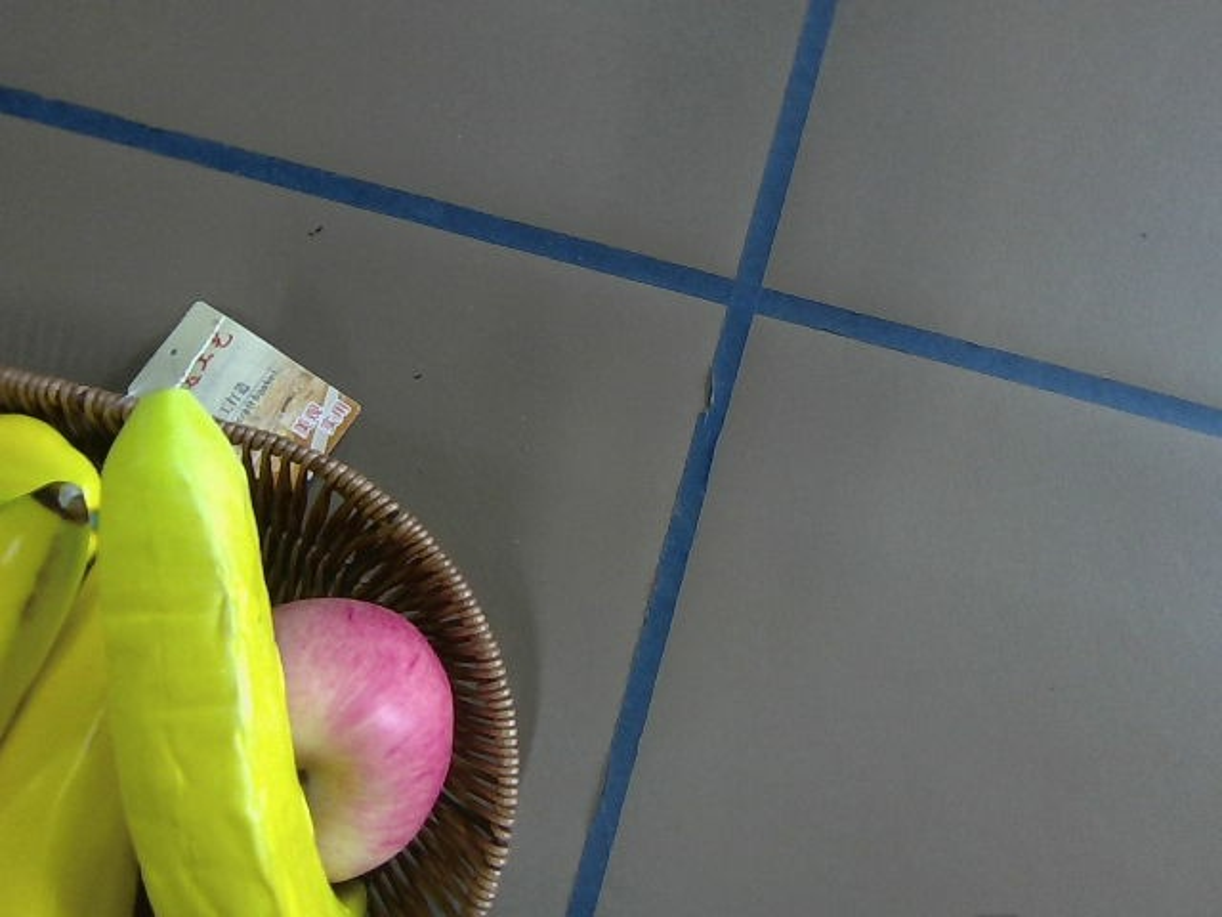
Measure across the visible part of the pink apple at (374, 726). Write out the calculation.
True span ≈ 7.5 cm
Endpoints: (354, 600), (395, 854)
Apparent span = √((395 − 354)² + (854 − 600)²) = 257 px
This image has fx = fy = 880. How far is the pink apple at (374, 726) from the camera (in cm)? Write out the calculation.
Distance from the camera = focal length × true span ÷ apparent span = 880 × 7.5 ÷ 257 = 25.7 cm
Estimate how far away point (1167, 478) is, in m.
0.329
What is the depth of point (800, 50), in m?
0.327
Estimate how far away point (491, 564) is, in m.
0.326
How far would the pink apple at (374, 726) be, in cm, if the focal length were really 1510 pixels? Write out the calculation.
Distance from the camera = focal length × true span ÷ apparent span = 1510 × 7.5 ÷ 257 = 44.1 cm
